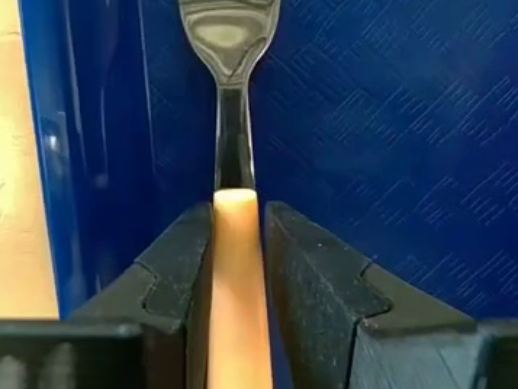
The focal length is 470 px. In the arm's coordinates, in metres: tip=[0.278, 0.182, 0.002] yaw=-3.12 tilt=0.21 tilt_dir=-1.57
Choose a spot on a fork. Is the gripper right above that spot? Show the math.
Fork: at (229, 9)
Where the gripper would land: (244, 225)
Offset right in the image ≈ -0.004 m
Offset up in the image ≈ 0.050 m
Image right, in the arm's axes = (cos(yaw), sin(yaw)) = (cos(-3.12), sin(-3.12)) = (-1.000, -0.022)
Image up, in the arm's axes = (-sin(yaw), cos(yaw)) = (0.022, -1.000)
Move = offset right × image right + offset up × image up = -0.004 × (-1.000, -0.022) + 0.050 × (0.022, -1.000) = (0.005, -0.050) m
New position = tip + move = (0.278, 0.182) + (0.005, -0.050) = (0.283, 0.132) m
Length of the move = √(0.005² + (-0.050)²) = 0.050 m
Lined up (within 0.02 m)? 0.050 ≥ 0.02, so no
